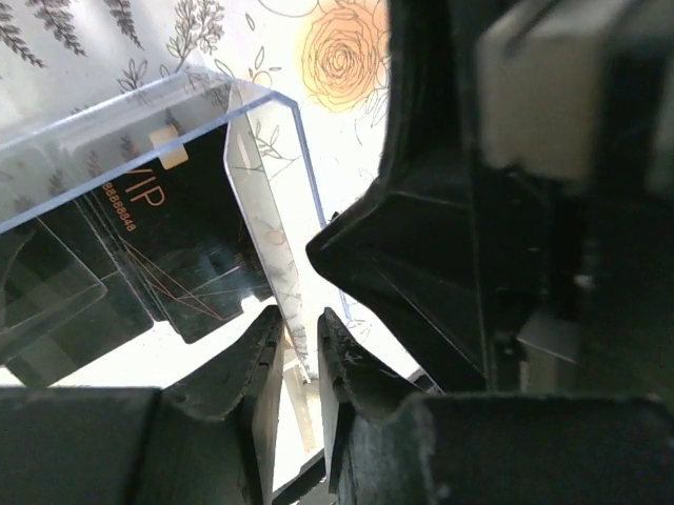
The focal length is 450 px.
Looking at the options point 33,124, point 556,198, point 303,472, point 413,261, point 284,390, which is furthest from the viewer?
point 303,472

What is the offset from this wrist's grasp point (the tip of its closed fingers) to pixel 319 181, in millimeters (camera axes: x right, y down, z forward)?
(4, -54, 65)

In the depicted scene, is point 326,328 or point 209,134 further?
point 209,134

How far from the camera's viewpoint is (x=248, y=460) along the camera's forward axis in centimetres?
6.2

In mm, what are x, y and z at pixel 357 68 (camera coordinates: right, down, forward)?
(8, -80, 198)

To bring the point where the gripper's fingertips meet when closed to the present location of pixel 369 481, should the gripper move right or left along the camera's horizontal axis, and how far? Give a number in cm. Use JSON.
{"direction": "right", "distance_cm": 1.7}

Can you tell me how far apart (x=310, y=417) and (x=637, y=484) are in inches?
11.07

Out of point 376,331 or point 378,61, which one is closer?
point 378,61

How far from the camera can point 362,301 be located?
13.7cm

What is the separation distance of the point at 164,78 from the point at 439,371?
0.429 ft

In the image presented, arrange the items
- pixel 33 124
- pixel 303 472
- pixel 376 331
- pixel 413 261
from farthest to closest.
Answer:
pixel 303 472 → pixel 376 331 → pixel 33 124 → pixel 413 261

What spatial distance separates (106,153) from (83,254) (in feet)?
0.154

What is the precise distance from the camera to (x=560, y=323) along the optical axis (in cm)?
6.6

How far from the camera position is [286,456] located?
0.986 feet

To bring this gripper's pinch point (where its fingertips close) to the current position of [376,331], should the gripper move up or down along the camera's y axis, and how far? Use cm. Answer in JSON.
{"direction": "down", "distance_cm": 3.1}

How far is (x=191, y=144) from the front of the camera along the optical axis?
0.140 meters

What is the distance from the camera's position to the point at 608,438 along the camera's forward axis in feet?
0.107

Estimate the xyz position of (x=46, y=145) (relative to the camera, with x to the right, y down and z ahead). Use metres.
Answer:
(-0.092, -0.034, 0.137)

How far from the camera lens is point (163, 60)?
0.496ft

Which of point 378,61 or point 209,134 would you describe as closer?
point 209,134

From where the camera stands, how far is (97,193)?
131mm

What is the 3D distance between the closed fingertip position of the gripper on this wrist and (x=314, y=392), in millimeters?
152

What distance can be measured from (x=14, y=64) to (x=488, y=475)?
0.526 ft

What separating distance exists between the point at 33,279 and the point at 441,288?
140mm

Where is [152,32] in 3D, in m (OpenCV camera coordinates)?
(-0.061, -0.073, 0.145)

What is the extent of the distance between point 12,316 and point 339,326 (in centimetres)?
12.3

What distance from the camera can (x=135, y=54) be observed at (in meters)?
0.145
